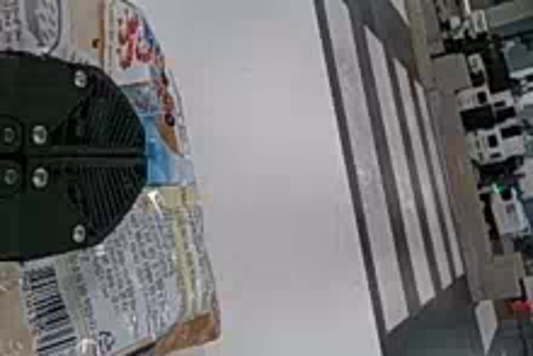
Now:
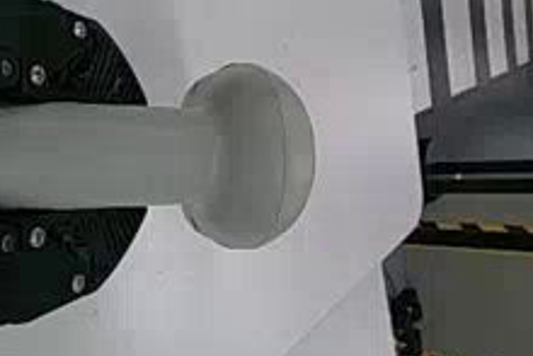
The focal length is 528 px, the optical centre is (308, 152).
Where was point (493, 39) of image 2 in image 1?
[418, 267]
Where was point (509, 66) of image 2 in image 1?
[436, 291]
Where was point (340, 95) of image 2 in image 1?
out of view
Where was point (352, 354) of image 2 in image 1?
out of view
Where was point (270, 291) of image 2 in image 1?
out of view
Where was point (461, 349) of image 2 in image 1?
out of view
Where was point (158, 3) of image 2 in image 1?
out of view
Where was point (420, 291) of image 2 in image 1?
out of view
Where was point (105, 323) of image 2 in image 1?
out of view
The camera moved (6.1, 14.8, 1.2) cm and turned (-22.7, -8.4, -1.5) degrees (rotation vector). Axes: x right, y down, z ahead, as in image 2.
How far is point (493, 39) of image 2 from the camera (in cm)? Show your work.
Match in image 1: (418, 267)
Lens distortion: small
Without the rotation = (418, 267) rotated by (22.7, 8.4, 1.5) degrees = (501, 59)
Shift in y = 59 − 39 = 20 px
Pixels from centre = 59 − 152 = -93 px
Depth = (focal length × move down − pixels from centre × move ahead) ÷ shift = (528 × 14.8 − (-93) × 1.2) ÷ 20 = (7814.4 − (-111.6)) ÷ 20 = 7926 ÷ 20 = 396.3 cm
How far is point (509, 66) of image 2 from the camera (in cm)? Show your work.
Match in image 1: (436, 291)
Lens distortion: small
Without the rotation = (436, 291) rotated by (22.7, 8.4, 1.5) degrees = (517, 84)
Shift in y = 84 − 66 = 18 px
Pixels from centre = 84 − 152 = -68 px
Depth = (focal length × move down − pixels from centre × move ahead) ÷ shift = (528 × 14.8 − (-68) × 1.2) ÷ 18 = (7814.4 − (-81.6)) ÷ 18 = 7896 ÷ 18 = 438.7 cm
